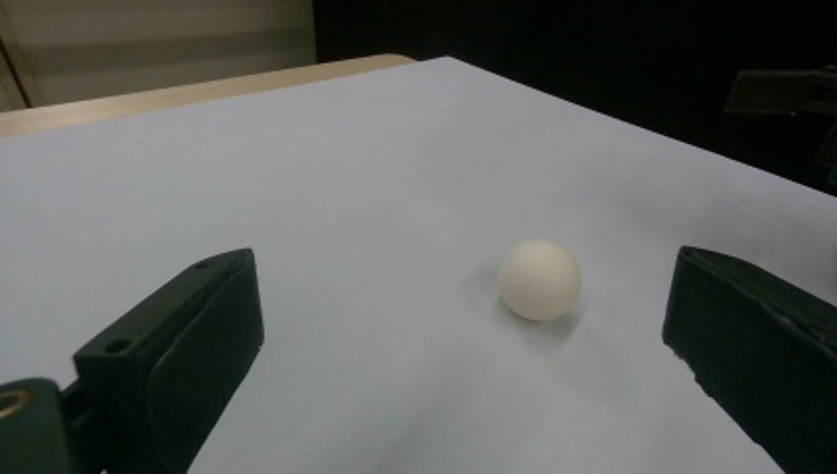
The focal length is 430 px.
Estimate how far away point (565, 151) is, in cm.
38.6
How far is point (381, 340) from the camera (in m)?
0.198
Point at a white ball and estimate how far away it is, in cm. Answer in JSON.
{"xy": [539, 279], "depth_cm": 19.5}
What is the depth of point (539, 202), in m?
0.312
